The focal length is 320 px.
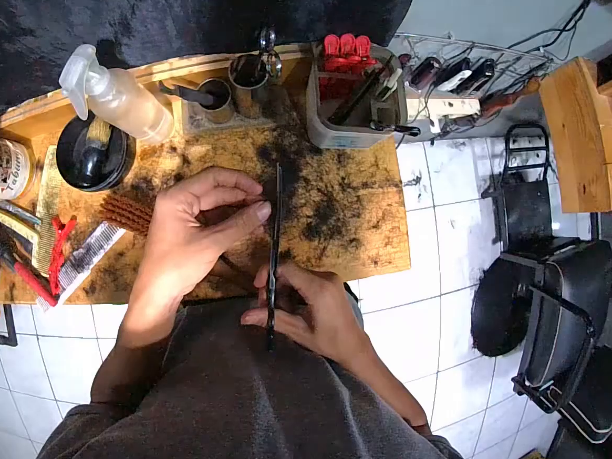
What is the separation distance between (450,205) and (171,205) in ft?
4.60

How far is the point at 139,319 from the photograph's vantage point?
231 mm

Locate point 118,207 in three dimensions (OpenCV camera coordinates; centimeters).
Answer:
(-21.0, -2.4, 31.8)

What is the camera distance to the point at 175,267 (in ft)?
0.75

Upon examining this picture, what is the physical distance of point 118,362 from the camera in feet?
0.84

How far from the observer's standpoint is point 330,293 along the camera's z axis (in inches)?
11.36

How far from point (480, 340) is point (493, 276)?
324mm

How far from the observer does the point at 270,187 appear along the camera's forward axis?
1.243 ft

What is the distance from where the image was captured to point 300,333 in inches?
11.50

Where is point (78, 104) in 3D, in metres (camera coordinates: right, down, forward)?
(-0.167, -0.095, 0.184)

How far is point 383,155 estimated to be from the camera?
39.5 centimetres

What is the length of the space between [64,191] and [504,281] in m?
1.75

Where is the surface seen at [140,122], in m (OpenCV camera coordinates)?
(-0.176, -0.118, 0.304)

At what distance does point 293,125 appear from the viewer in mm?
375

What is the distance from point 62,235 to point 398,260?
43.5cm

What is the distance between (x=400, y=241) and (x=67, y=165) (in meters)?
0.42

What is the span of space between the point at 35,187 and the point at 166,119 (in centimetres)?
22.4

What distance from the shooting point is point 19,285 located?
0.33m
